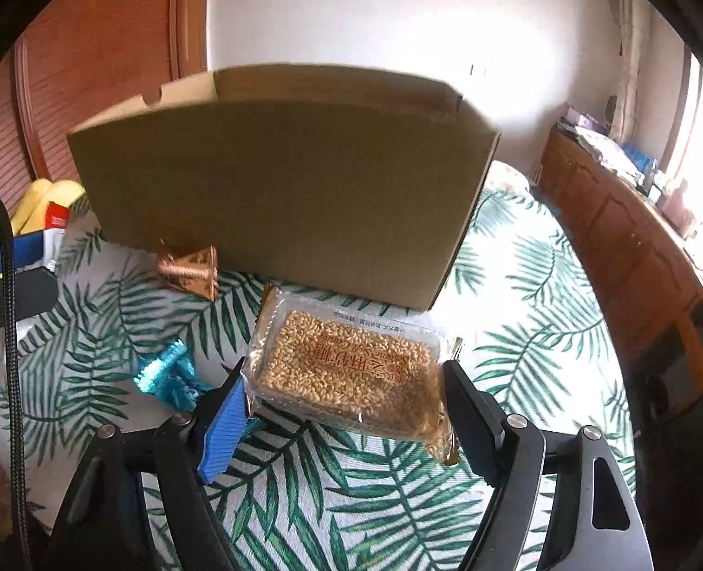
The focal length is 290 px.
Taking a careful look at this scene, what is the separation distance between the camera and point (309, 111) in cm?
10.2

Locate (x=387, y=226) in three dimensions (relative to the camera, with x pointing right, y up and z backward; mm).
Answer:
(18, 29, -140)

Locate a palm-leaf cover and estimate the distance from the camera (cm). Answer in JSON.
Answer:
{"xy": [518, 303], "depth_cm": 19.9}

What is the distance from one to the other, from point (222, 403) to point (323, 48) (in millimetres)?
2044

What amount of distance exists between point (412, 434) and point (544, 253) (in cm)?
25.7

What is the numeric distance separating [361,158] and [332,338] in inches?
3.03

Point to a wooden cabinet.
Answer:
(634, 238)

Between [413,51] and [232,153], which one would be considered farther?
[413,51]

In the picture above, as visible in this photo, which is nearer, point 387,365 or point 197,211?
point 387,365

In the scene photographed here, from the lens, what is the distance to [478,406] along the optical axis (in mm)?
78

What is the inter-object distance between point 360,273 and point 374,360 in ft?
0.23

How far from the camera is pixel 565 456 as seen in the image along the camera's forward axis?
5.3 cm

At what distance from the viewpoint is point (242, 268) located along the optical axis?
0.620 feet

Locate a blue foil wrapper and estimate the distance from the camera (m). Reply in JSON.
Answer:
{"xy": [168, 376], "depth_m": 0.116}

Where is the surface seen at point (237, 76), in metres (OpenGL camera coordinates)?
(-0.148, 0.272, -0.277)

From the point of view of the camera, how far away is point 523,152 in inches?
64.24

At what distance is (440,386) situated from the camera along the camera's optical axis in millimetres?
104

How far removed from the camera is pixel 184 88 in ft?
0.77

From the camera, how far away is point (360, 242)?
0.15 metres

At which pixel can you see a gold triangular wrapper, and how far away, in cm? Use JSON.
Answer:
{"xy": [189, 271], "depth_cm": 17.1}

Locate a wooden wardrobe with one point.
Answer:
(101, 69)
